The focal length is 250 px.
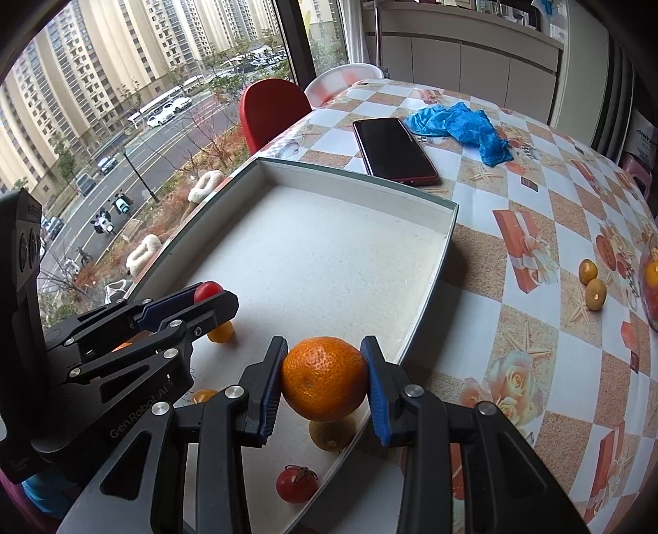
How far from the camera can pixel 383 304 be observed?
0.565 feet

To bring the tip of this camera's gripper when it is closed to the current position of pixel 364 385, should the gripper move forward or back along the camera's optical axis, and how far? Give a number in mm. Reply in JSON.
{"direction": "back", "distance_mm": 36}

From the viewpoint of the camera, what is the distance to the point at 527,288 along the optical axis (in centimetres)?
15.6

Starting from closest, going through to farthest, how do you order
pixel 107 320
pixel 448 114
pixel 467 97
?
1. pixel 107 320
2. pixel 448 114
3. pixel 467 97

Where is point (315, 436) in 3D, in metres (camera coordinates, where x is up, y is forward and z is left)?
(-0.083, 0.117, 0.004)

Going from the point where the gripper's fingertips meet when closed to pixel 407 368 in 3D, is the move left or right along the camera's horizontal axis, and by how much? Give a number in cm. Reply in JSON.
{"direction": "right", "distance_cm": 5.3}

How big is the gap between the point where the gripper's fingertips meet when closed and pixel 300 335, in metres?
0.044

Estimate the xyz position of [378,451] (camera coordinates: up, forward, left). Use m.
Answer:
(-0.103, 0.125, -0.034)

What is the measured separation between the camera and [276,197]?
9.97 inches

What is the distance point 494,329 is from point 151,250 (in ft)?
2.867

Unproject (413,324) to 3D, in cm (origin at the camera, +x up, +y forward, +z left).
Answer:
(-2.9, 16.0, -6.0)

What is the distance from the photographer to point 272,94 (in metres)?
0.732

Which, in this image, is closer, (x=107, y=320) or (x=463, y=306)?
(x=107, y=320)

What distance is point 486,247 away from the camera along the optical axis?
0.184m

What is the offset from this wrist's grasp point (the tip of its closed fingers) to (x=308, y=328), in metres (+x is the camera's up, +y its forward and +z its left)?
(0.004, 0.043, 0.011)

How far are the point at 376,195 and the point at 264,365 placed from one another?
0.171 m

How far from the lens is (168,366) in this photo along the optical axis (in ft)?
0.274

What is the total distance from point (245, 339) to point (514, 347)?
0.195m

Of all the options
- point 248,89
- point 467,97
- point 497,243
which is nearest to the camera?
point 497,243

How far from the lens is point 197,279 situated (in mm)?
213

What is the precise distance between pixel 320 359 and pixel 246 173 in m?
0.223

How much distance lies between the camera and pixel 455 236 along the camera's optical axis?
195 millimetres

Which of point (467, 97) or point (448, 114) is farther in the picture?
point (467, 97)

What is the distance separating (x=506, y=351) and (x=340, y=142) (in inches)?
11.94

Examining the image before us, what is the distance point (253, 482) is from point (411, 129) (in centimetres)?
42.4

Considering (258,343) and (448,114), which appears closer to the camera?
(258,343)

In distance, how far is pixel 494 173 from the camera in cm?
23.0
